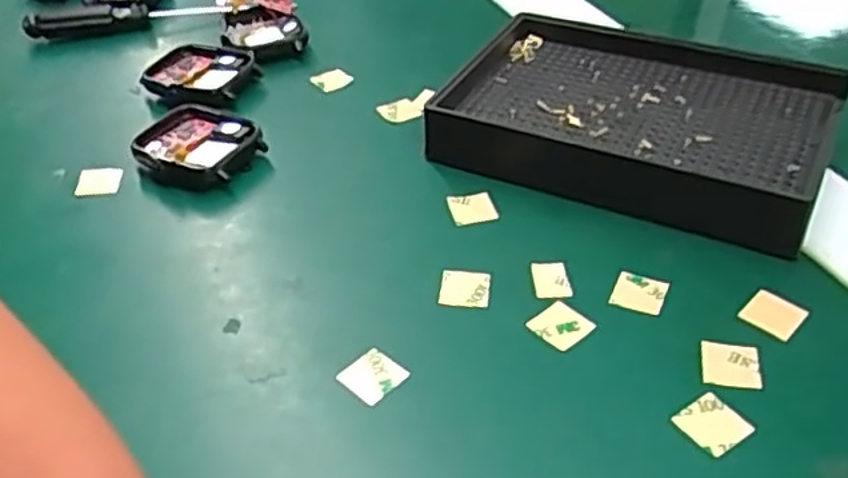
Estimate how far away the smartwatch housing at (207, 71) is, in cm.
35.5
